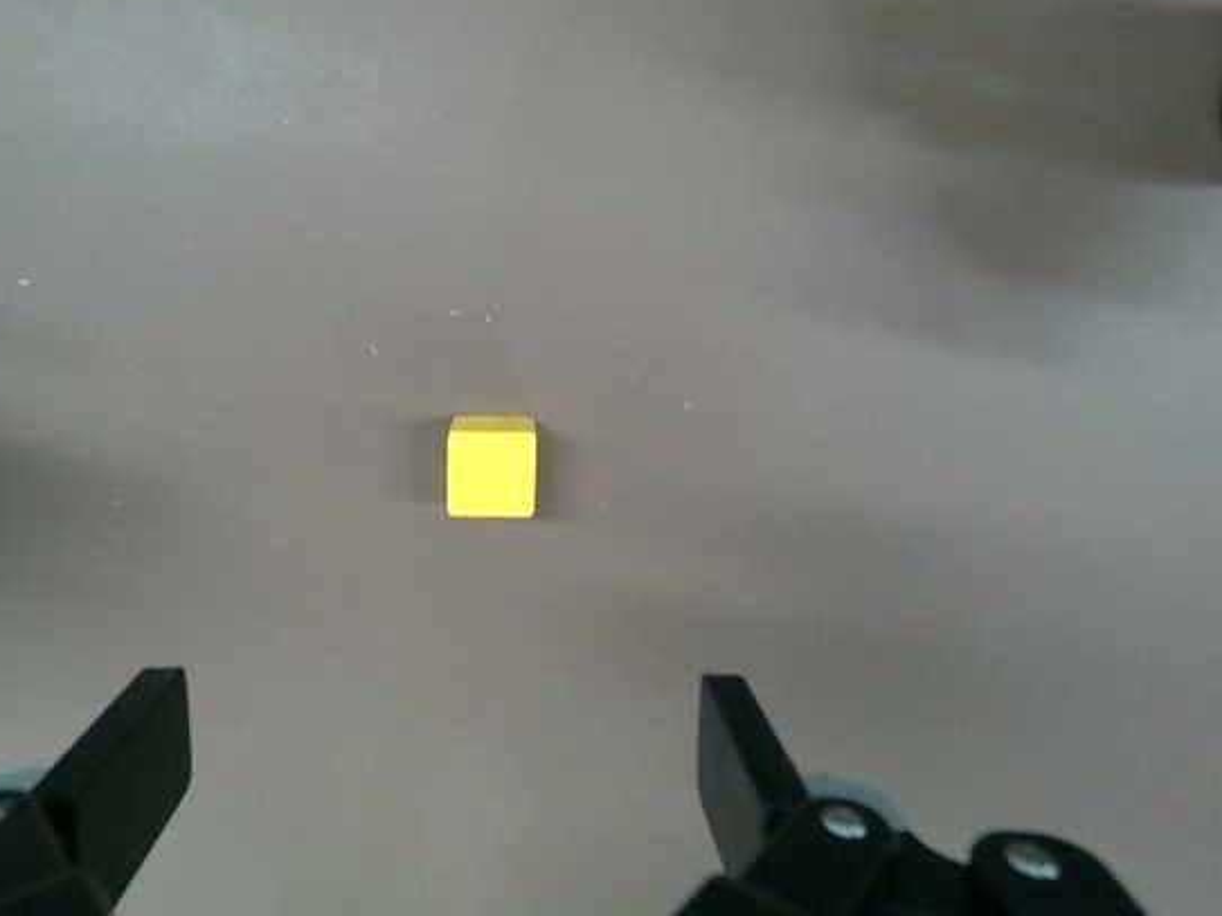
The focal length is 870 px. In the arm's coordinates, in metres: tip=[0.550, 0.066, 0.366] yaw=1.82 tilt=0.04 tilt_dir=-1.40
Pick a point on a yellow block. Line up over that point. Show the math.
Yellow block: pixel (491, 467)
Where the gripper would land: (512, 409)
Gap right in the picture: about -0.011 m
Gap up in the picture: about -0.025 m
Picture right, in the arm's axes = (cos(yaw), sin(yaw)) = (cos(1.82), sin(1.82)) = (-0.247, 0.969)
Picture up, in the arm's axes = (-sin(yaw), cos(yaw)) = (-0.969, -0.247)
Move = gap right * picture right + gap up * picture up = -0.011 * (-0.247, 0.969) + (-0.025) * (-0.969, -0.247) = (0.027, -0.004) m
New position = tip + move = (0.550, 0.066) + (0.027, -0.004) = (0.577, 0.062) m
Distance to move = sqrt(0.027^2 + (-0.004)^2) = 0.027 m
Lined up before moving (within 0.02 m)? 0.027 >= 0.02, so no
